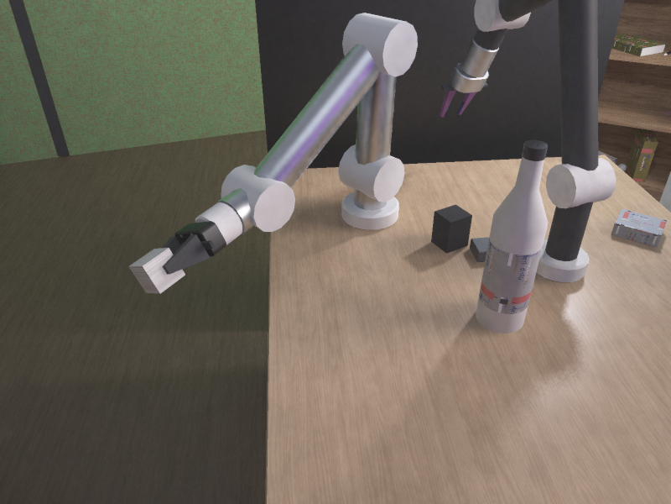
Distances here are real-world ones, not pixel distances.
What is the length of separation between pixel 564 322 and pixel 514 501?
0.347 metres

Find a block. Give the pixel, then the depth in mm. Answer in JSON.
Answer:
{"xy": [451, 228], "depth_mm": 1028}

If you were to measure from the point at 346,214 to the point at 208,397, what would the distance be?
768 mm

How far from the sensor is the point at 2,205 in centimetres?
249.7

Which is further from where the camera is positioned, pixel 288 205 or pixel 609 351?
pixel 288 205

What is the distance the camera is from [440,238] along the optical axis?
1059 millimetres

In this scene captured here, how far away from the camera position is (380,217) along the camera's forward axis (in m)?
1.108

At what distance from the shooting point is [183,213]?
2.425 metres

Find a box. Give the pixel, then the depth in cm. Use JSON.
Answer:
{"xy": [638, 228], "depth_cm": 107.5}

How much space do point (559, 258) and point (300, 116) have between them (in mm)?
513

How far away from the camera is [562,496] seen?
64.9 centimetres

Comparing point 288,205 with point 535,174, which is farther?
point 288,205

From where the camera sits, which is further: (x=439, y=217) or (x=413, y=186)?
(x=413, y=186)

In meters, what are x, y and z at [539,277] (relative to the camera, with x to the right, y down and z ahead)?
(0.364, 0.046, 0.994)

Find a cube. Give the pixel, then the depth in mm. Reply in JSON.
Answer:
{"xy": [155, 271], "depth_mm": 822}

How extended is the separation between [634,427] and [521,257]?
263mm

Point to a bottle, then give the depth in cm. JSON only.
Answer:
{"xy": [514, 248], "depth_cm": 78.7}

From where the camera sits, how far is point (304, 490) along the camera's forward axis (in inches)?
25.90

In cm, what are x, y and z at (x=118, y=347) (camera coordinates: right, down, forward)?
(-68.1, 29.9, 175.2)

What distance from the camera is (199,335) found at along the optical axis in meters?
1.793

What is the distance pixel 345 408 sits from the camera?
29.81 inches
